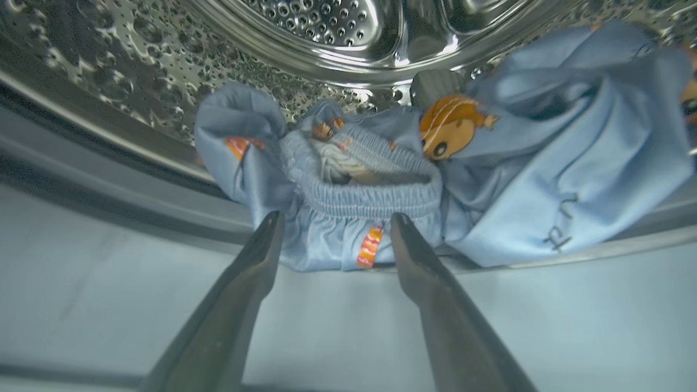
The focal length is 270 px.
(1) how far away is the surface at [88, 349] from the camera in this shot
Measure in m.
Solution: Close to 0.094 m.
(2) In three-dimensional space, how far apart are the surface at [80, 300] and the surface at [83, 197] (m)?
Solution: Roughly 0.040 m.
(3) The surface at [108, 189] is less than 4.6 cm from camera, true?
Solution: nope
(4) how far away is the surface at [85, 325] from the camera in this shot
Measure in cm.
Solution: The depth is 9.6 cm.
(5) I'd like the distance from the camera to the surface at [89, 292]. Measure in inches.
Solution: Around 3.9 in.
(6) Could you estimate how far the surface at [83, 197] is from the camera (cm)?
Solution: Approximately 10.6 cm.
